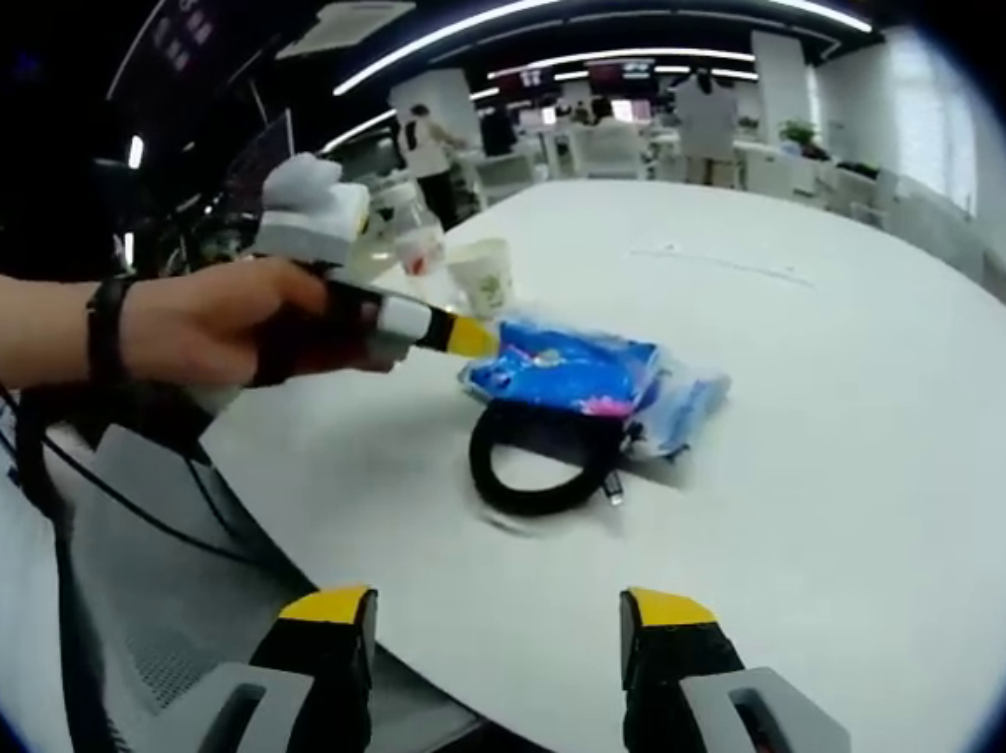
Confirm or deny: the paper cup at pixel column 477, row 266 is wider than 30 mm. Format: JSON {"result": true}
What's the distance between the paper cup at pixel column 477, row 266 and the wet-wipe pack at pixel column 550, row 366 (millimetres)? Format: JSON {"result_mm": 170}
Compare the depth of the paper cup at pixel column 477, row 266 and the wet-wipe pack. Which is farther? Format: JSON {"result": "paper cup"}
